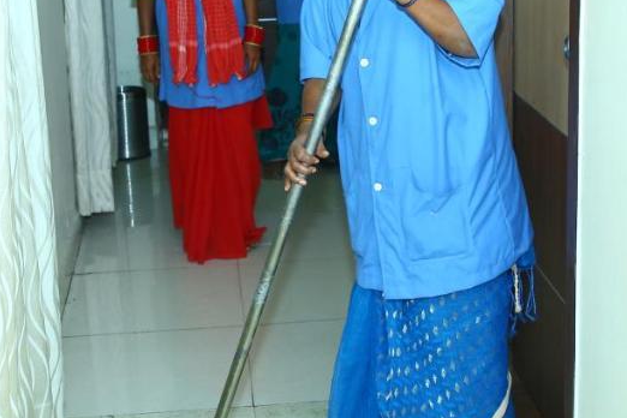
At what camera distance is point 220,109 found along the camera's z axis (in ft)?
15.6

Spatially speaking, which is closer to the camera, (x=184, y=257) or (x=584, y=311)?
(x=584, y=311)

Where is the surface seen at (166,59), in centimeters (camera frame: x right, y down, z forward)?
(-51, -52, 479)

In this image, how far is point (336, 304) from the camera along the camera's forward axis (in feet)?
14.0

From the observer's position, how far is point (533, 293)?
3053 millimetres

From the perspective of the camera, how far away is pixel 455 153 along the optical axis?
2791mm

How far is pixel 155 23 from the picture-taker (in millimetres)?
4910

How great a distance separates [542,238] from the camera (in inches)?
125

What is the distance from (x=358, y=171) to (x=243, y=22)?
1986 millimetres

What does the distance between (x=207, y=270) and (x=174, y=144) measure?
1.57ft

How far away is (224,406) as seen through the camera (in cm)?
288

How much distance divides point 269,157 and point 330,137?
48 centimetres

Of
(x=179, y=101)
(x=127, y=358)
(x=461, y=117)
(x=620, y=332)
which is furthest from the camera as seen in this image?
(x=179, y=101)

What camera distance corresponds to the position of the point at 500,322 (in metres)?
2.93

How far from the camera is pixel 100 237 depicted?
16.8 ft

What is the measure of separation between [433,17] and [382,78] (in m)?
0.23

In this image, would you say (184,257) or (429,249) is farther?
(184,257)

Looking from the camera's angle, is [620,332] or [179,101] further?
[179,101]

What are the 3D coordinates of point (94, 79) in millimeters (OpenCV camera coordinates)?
(-837, -493, 5229)

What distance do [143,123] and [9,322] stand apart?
152 inches

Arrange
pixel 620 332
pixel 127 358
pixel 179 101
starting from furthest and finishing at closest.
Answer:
pixel 179 101
pixel 127 358
pixel 620 332

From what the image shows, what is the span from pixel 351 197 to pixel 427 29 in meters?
0.48

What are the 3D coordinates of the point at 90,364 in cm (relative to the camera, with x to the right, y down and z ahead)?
(-63, 44, 387)
